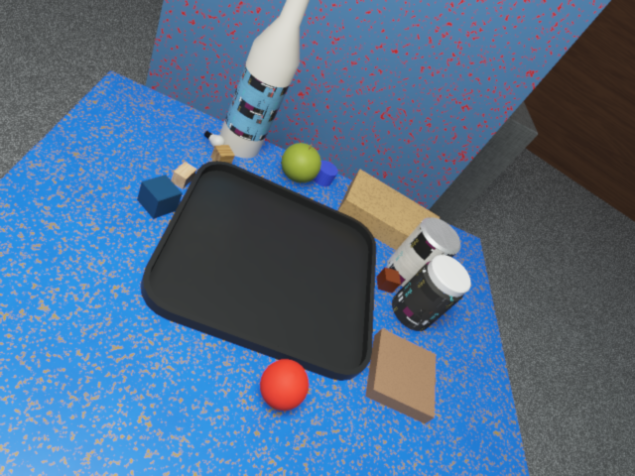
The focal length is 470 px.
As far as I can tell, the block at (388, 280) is 73.6 centimeters from the camera.
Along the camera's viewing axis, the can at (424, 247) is 72.0 centimeters out.
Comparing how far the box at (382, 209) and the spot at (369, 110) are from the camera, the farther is the spot at (369, 110).
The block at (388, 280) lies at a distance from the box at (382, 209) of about 14.7 centimeters.
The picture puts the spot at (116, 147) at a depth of 70.4 centimeters.
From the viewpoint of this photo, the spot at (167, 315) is 55.3 centimeters away.
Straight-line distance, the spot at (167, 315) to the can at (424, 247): 38.9 centimeters.
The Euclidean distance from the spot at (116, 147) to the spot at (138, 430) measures 42.5 centimeters.
